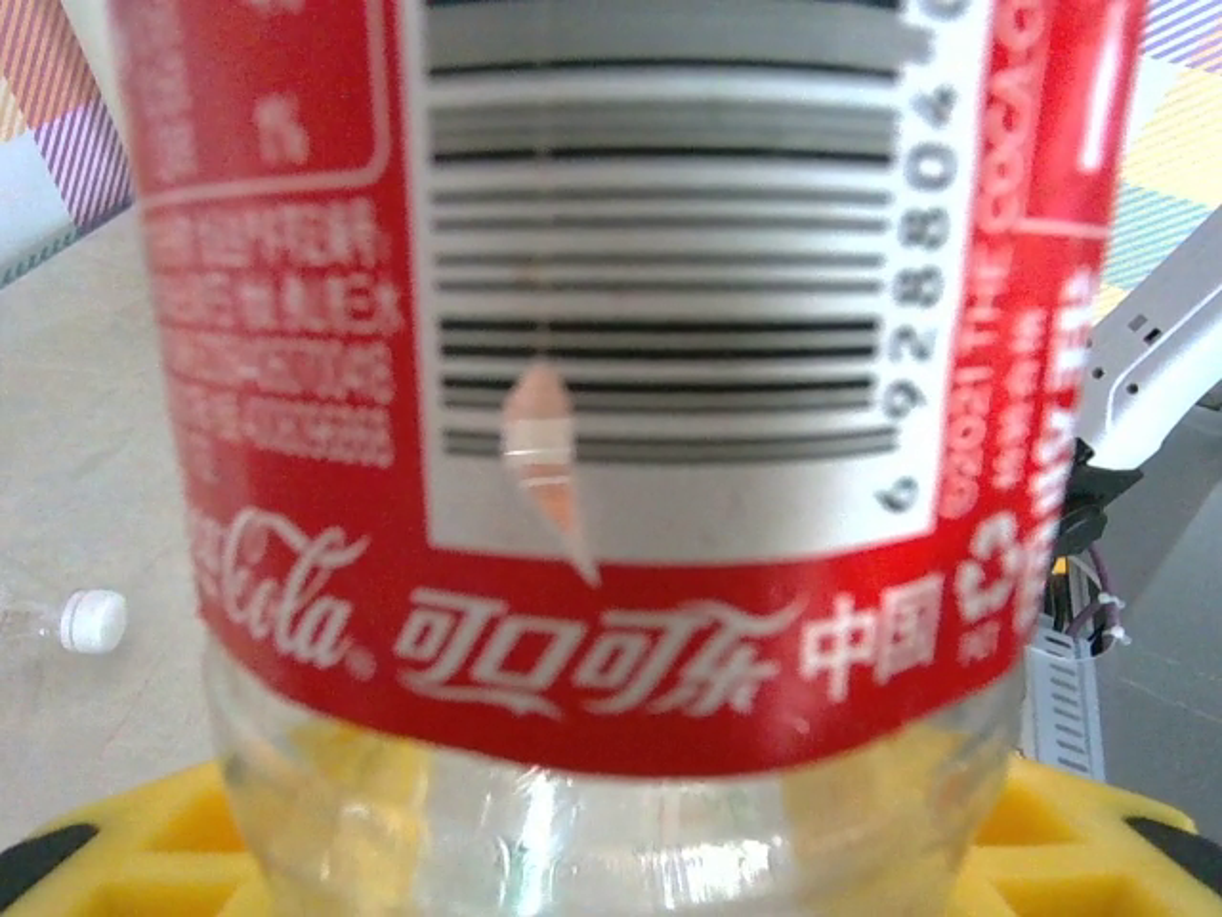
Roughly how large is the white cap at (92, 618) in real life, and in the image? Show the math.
True size ≈ 3.1 cm
Edge pixels: (92, 591), (92, 652)
Size in the image = 652 - 591 = 61 px
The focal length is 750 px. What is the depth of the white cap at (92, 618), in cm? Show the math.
Distance = focal length × true size / size in the image = 750 × 3.1 / 61 = 38.1 cm
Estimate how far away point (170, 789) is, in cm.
6.8
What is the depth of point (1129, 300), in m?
0.37
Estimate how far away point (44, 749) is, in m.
0.37
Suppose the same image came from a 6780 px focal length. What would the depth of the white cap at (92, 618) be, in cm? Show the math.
Distance = focal length × true size / size in the image = 6780 × 3.1 / 61 = 344.6 cm
